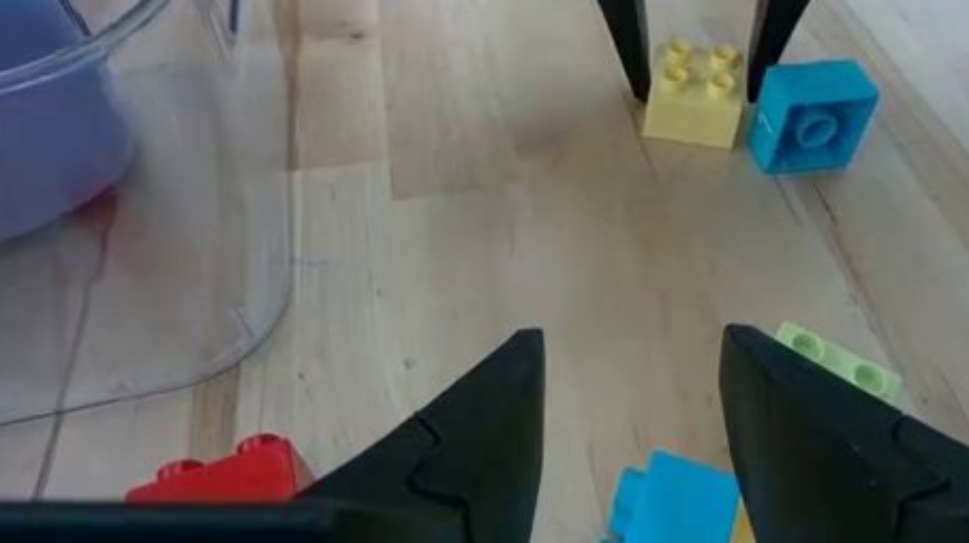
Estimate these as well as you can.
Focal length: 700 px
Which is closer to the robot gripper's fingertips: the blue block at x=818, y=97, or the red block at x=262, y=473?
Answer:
The red block.
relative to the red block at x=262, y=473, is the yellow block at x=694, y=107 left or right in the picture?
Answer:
Right.
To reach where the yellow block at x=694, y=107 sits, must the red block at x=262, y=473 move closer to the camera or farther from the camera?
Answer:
Farther.
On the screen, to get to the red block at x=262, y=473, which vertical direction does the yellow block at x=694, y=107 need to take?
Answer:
Down.
